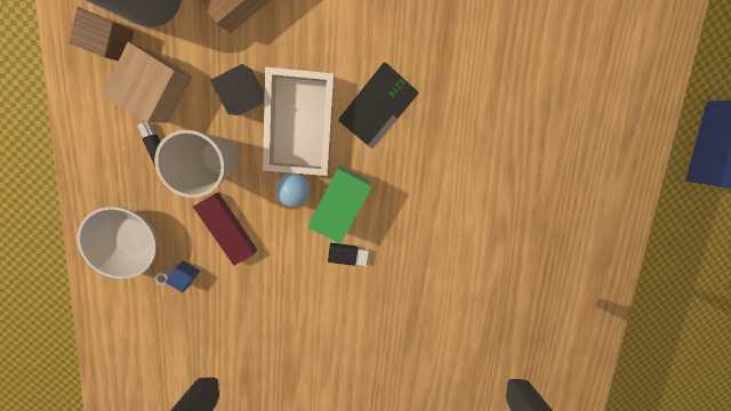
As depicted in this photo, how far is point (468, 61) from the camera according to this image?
416 millimetres

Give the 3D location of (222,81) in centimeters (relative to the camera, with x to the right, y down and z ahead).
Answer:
(-14.9, -12.9, 37.4)

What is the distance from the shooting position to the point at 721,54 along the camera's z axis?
1111 millimetres

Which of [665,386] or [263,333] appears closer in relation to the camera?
[263,333]

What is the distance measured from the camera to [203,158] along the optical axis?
42.4 cm

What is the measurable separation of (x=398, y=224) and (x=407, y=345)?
6.87 inches

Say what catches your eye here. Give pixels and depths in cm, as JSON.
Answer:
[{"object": "plug", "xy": [347, 255], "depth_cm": 44.9}, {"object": "cube", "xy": [239, 90], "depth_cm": 37.7}, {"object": "block", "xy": [339, 204], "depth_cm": 39.8}, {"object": "cup", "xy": [195, 162], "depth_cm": 40.9}, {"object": "ball", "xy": [292, 190], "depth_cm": 40.1}, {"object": "card", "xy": [378, 105], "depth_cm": 42.2}]

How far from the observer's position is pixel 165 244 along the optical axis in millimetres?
450

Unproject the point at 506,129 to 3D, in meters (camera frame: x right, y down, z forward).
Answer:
(0.171, -0.092, 0.435)

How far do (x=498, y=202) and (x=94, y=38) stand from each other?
0.481 m

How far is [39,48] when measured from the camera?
1028 millimetres

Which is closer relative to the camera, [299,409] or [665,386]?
[299,409]

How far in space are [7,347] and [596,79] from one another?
1.817 m

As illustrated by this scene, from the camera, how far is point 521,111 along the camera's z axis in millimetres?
431

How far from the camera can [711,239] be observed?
124.8 centimetres

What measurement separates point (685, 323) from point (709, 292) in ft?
0.453

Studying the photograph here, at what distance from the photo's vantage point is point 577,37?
0.415 m

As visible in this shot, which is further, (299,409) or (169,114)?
(299,409)
